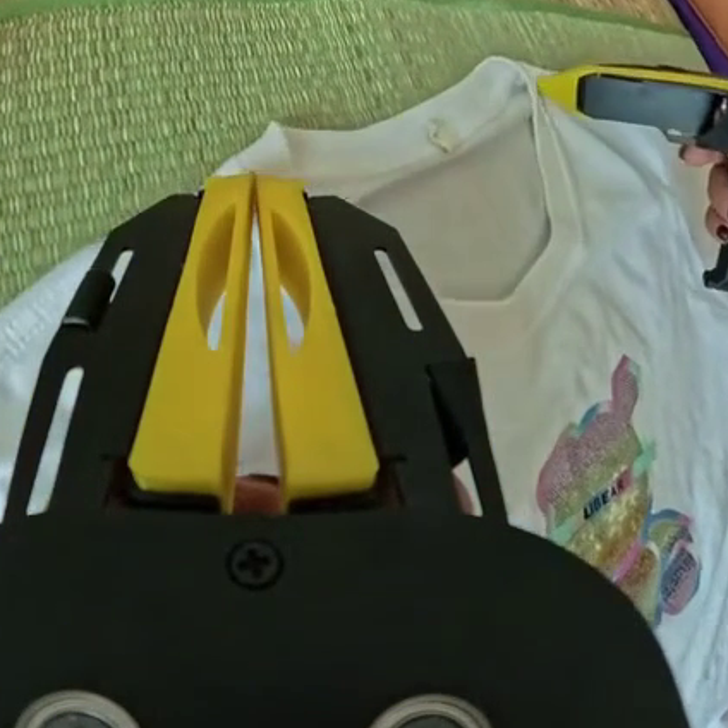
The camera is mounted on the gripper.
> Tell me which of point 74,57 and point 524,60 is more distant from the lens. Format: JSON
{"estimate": "point 524,60"}
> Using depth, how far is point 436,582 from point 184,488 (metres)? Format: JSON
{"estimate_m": 0.035}
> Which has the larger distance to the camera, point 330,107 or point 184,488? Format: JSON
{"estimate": "point 330,107"}
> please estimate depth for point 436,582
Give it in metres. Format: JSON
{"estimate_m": 0.059}
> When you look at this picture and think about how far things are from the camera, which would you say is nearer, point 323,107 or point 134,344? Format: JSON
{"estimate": "point 134,344"}
